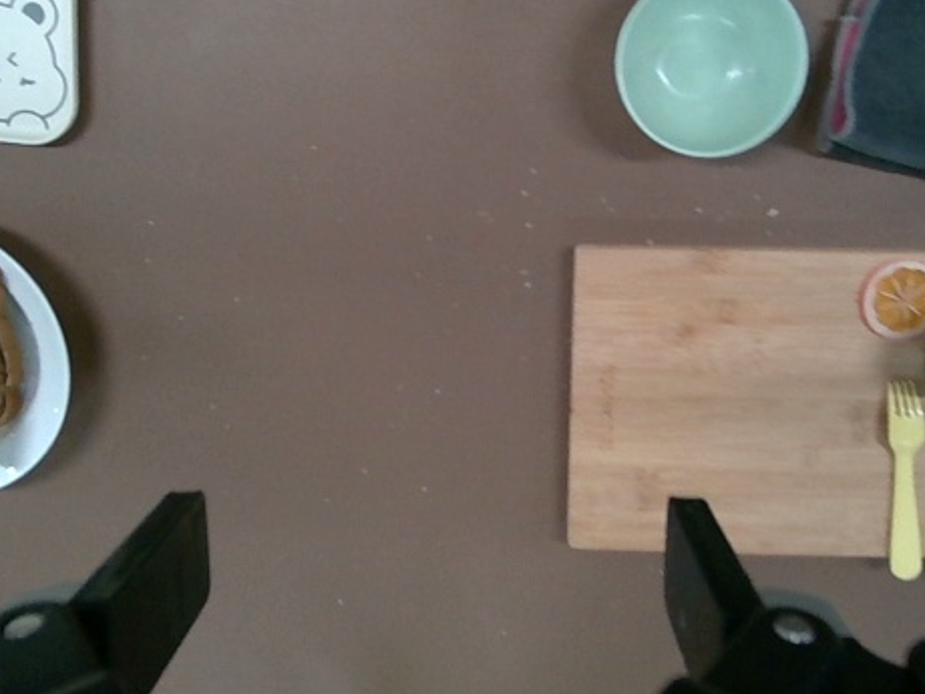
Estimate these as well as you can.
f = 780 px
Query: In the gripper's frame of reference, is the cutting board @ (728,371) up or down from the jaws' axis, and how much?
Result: Down by 88 millimeters.
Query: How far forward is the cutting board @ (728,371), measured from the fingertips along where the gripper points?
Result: ~395 millimeters.
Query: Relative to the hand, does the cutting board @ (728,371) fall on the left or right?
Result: Right.
